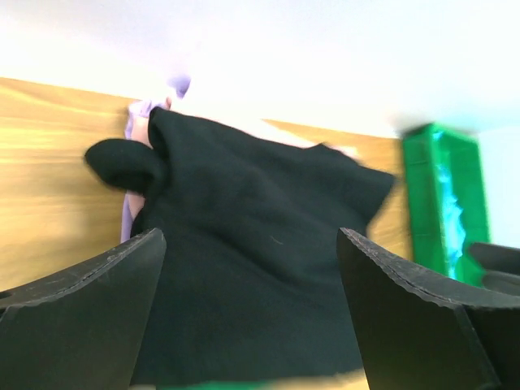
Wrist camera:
How far is the fingertip position from the cloth at [249, 308]? In centimetres, please. Answer: 9.8
